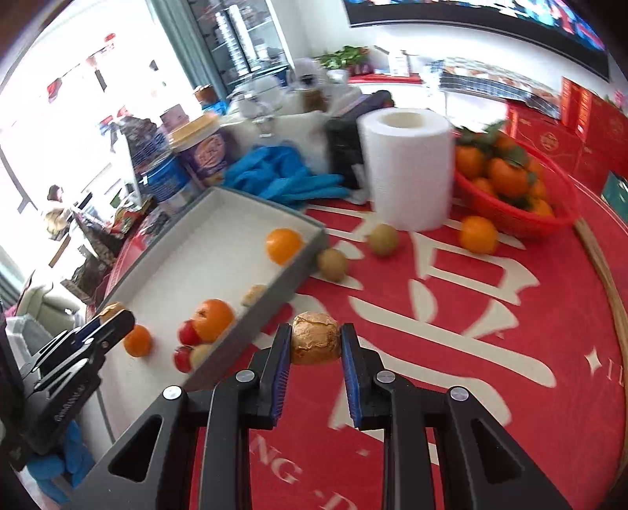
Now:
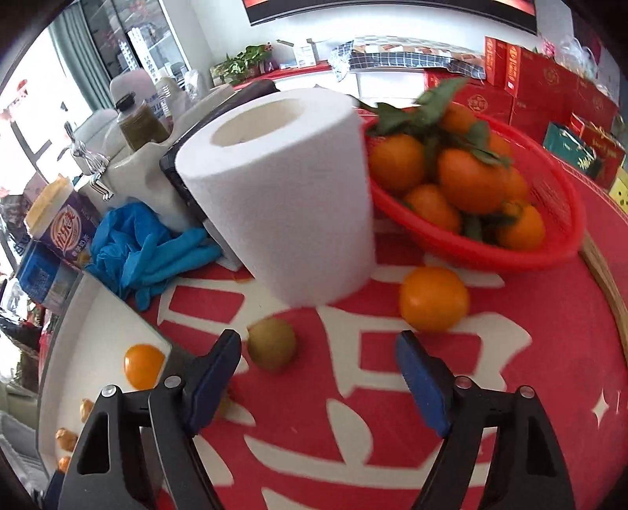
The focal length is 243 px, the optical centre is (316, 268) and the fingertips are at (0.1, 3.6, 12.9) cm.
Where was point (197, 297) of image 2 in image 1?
[325, 216]
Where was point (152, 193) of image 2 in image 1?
[308, 143]
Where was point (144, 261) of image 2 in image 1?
[292, 183]
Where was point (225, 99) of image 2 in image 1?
[363, 98]
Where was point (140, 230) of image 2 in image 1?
[289, 164]
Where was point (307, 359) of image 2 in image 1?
[401, 256]
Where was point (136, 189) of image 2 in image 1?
[296, 137]
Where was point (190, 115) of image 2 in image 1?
[340, 102]
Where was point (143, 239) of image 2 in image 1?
[294, 170]
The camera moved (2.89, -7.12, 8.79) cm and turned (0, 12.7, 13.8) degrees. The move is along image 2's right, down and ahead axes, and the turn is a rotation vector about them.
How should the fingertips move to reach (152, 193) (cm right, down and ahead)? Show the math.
Same point in image 1: (308, 143)
Lens distortion: too large to triangulate
Estimated depth ~ 14.1 cm
Right of the camera ~ -12.0 cm
Down from the camera ~ -5.4 cm
From the fingertips = (right, down, depth) - fingertips = (-12.0, -5.4, 14.1) - (0.1, 3.6, 12.9) = (-12.1, -9.0, 1.2) cm
Between the fingers? no
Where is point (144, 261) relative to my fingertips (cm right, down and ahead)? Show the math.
Same point in image 1: (292, 183)
Lens distortion: too large to triangulate
Estimated depth ~ 14.5 cm
Right of the camera ~ -12.6 cm
Down from the camera ~ -0.5 cm
From the fingertips = (right, down, depth) - fingertips = (-12.6, -0.5, 14.5) - (0.1, 3.6, 12.9) = (-12.7, -4.1, 1.6) cm
Between the fingers? no
